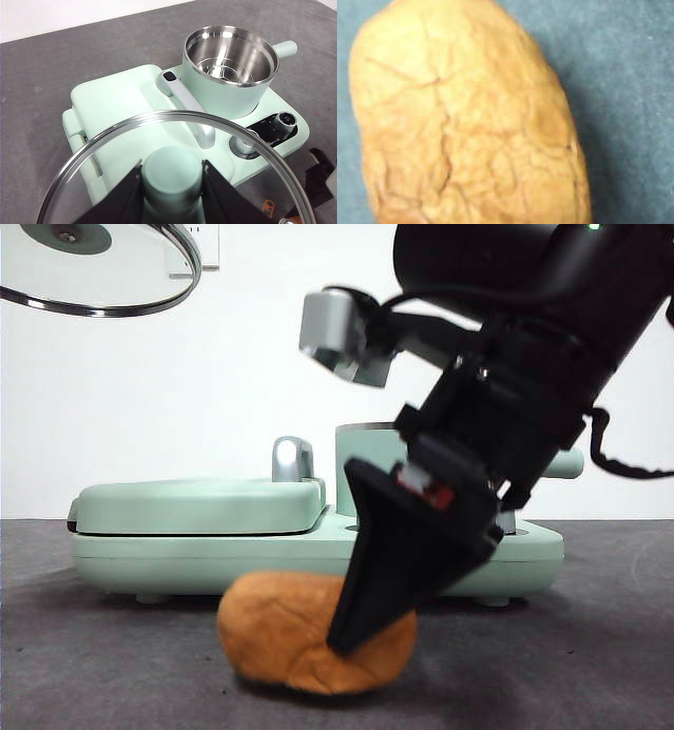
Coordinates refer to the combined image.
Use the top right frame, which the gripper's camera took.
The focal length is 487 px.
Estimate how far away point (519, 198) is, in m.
0.101
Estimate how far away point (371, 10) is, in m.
0.164
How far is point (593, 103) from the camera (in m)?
0.151
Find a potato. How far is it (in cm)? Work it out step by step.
Location: (469, 179)
Edges: (372, 208), (580, 147)
Apparent size = √((580 - 372)² + (208 - 147)²) = 217 px
Actual size ≈ 4.7 cm
Distance = focal length · actual size / apparent size = 487 · 4.7 / 217 = 10.5 cm
